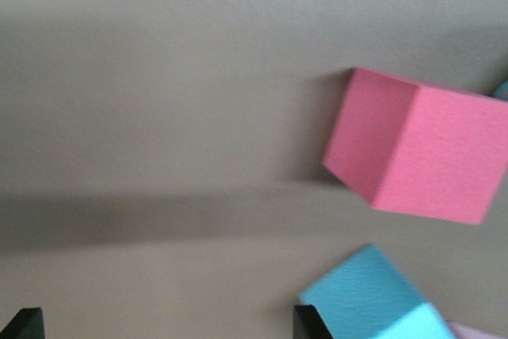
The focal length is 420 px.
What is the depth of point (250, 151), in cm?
24.1
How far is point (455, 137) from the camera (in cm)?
18.8
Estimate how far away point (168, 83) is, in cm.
22.2
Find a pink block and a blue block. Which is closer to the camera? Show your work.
Pink block: pixel (422, 149), depth ≈ 18.8 cm
Blue block: pixel (374, 311), depth ≈ 23.9 cm
Comparison: 18.8 < 23.9
Answer: pink block
